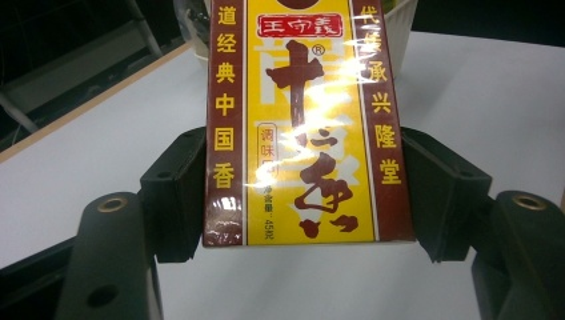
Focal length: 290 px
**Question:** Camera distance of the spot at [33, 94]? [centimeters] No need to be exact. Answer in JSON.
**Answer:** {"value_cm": 137}

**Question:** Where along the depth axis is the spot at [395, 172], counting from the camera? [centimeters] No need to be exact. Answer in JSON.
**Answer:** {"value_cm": 8}

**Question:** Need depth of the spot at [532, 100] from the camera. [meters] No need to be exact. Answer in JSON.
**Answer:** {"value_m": 0.27}

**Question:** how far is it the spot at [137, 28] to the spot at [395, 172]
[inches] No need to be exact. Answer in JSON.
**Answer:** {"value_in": 75}

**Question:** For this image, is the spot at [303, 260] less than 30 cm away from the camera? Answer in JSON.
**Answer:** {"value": true}

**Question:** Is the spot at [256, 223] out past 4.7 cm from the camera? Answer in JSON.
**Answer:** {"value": true}

